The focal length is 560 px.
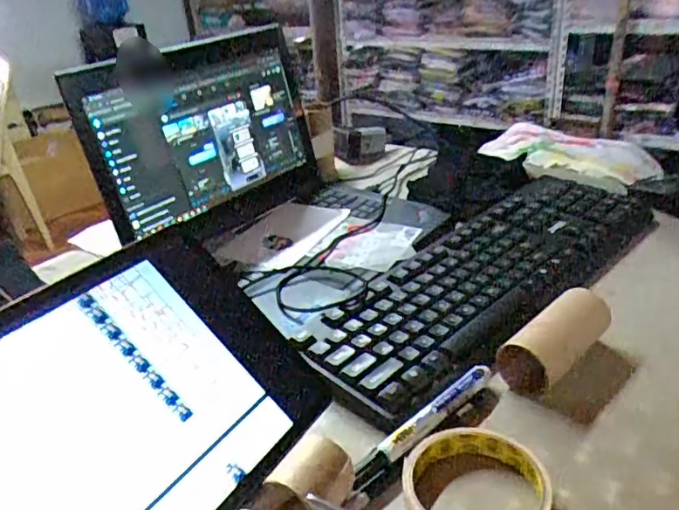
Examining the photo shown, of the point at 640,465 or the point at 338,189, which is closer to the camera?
the point at 640,465

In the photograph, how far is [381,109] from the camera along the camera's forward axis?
2688 mm

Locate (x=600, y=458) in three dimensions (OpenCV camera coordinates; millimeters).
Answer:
(171, 133, 369)

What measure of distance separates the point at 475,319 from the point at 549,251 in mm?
140

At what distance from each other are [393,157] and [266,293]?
15.03 inches

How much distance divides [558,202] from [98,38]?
2259 mm

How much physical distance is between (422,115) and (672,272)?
7.351ft

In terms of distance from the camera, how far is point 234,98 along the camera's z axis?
25.73 inches

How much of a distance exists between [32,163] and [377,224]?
1801 millimetres

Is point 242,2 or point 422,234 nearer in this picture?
point 422,234

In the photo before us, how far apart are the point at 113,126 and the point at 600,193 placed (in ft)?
1.76

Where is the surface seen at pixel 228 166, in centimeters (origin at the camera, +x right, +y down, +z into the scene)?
(-13.0, -10.4, 66.1)

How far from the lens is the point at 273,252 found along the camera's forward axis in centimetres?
61.7

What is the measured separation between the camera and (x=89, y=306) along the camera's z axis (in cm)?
32.8

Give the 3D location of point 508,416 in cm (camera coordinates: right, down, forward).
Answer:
(12.2, 11.7, 40.9)

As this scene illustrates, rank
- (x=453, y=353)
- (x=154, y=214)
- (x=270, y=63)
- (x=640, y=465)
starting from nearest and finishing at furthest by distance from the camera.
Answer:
(x=640, y=465), (x=453, y=353), (x=154, y=214), (x=270, y=63)

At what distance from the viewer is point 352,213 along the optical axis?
693 mm

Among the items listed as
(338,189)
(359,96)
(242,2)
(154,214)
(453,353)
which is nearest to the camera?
(453,353)

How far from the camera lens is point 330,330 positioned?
469 millimetres

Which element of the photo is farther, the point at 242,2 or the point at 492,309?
the point at 242,2

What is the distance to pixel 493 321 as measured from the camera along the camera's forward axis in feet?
1.56

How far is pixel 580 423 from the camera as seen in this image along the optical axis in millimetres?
403

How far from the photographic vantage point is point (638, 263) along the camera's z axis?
22.39 inches
